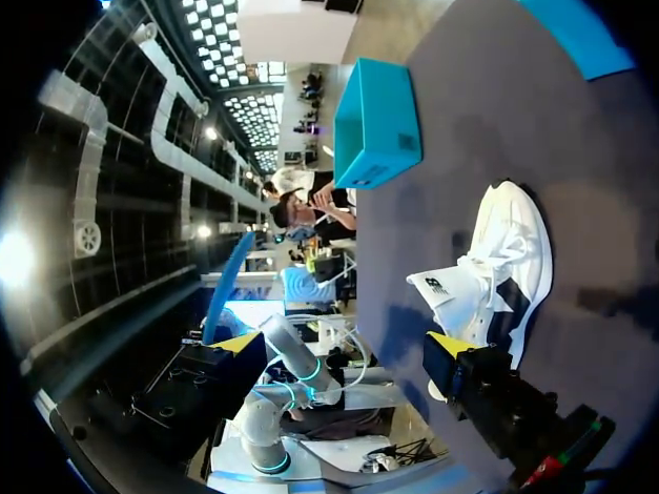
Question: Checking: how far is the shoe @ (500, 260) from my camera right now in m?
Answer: ~0.17 m.

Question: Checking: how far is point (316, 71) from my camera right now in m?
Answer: ~5.60 m.

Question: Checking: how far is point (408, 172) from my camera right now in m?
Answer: ~0.52 m.

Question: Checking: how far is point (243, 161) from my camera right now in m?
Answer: ~7.81 m.

